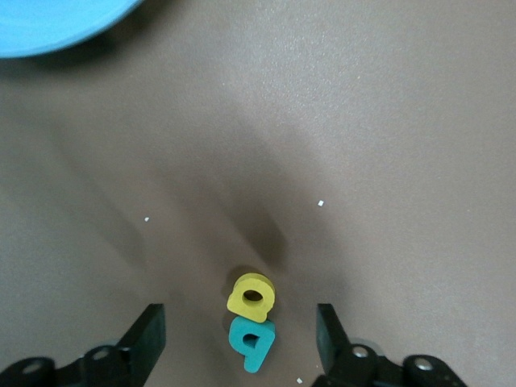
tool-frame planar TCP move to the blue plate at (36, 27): left 9 cm; up 14 cm
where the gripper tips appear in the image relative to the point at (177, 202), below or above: below
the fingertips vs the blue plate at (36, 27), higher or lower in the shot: lower
